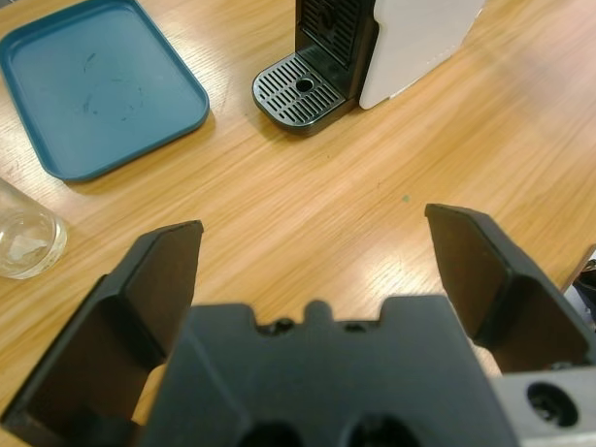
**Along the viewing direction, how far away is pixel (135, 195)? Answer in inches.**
11.1

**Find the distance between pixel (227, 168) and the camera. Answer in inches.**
11.8

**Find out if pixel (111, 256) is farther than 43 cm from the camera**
no

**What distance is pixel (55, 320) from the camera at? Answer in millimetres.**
235

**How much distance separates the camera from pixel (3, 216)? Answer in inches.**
7.8

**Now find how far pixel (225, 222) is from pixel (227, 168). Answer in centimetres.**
5.9

